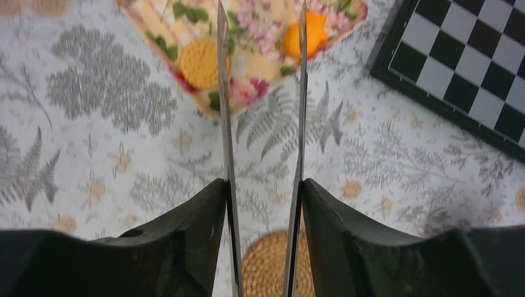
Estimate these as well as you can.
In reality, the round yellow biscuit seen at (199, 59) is 3.6 centimetres wide.
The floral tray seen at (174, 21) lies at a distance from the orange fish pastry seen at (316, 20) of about 14.4 centimetres.
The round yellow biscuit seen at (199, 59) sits 25.7 centimetres from the camera.
